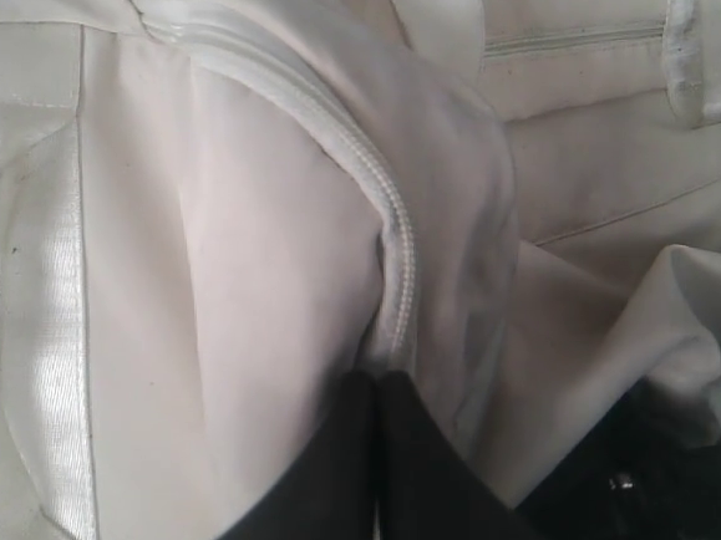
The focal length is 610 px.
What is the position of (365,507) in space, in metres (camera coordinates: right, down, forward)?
(0.001, 0.031, 0.082)

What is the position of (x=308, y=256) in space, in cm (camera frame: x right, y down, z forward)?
(-1.1, -0.3, 12.3)

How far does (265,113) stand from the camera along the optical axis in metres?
0.133

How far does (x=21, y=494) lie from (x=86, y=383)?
4.3 centimetres

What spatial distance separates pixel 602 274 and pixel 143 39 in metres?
0.235

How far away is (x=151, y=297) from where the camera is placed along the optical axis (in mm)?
194

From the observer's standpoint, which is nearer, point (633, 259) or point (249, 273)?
point (249, 273)

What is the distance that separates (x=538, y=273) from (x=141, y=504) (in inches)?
7.28

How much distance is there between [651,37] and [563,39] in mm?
68

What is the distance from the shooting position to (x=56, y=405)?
195 mm

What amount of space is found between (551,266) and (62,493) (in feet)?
0.694

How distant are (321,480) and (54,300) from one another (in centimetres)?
14.1

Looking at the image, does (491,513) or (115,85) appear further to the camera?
(115,85)

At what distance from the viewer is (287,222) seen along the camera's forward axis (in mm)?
127

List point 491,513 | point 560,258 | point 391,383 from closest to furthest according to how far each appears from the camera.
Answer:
point 491,513, point 391,383, point 560,258

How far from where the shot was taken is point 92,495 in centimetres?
19.9

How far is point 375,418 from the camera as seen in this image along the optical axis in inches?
3.87

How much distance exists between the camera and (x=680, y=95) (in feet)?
1.120

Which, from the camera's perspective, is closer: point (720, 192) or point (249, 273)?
point (249, 273)

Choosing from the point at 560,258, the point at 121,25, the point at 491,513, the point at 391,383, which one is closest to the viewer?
the point at 491,513

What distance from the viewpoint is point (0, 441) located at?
197 millimetres

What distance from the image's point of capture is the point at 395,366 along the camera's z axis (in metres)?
0.122

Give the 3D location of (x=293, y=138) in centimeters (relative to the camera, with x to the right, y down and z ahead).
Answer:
(-1.4, -2.8, 13.0)
